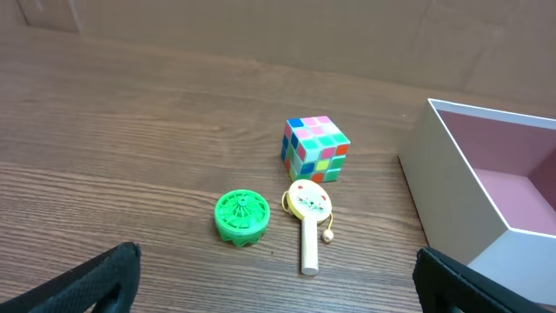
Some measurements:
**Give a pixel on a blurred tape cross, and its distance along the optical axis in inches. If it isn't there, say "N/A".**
N/A

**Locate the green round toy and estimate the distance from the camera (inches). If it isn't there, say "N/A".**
[241, 216], 10.3 inches

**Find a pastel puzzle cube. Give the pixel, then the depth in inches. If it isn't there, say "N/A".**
[314, 149], 11.6 inches

